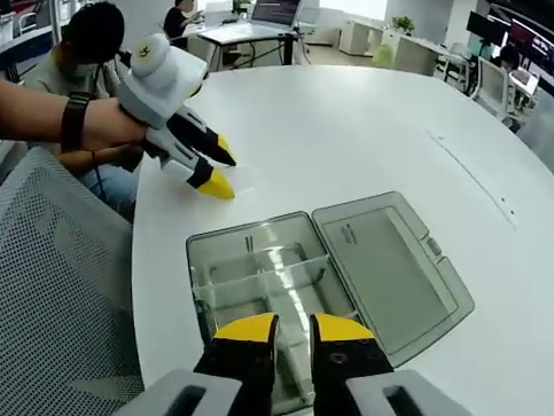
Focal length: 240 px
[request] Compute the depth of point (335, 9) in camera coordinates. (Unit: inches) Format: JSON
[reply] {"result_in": 135}
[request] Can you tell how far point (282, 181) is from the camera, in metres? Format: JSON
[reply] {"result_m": 0.33}
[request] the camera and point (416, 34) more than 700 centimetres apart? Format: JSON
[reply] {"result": false}
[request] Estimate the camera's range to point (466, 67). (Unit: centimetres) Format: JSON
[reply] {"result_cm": 249}
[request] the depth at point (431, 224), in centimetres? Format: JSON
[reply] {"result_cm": 28}
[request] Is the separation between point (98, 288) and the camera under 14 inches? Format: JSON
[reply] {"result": true}
